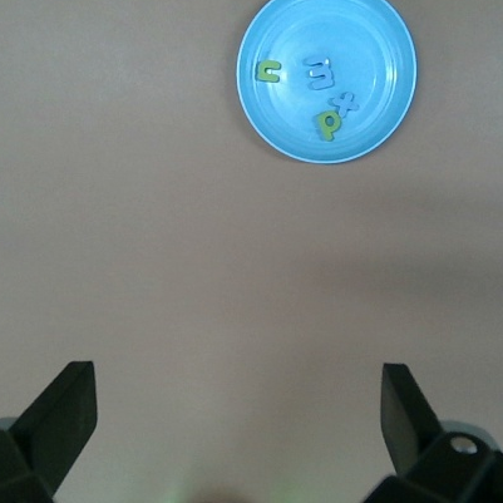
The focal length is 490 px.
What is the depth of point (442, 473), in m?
0.095
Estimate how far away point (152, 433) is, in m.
0.654
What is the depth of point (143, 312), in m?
0.623
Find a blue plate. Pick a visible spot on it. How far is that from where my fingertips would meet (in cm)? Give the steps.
Where the fingertips would meet: at (238, 391), depth ~ 16.4 cm
Blue plate: at (328, 70), depth ~ 55.6 cm
Forward = object depth - fingertip depth = 55.6 - 16.4 = 39.2 cm
Right of the fingertips ~ 7.8 cm
Down from the fingertips ~ -21.9 cm
Distance = sqrt(forward**2 + right**2 + down**2) = sqrt(39.2**2 + 7.8**2 + (-21.9)**2) = 45.6 cm
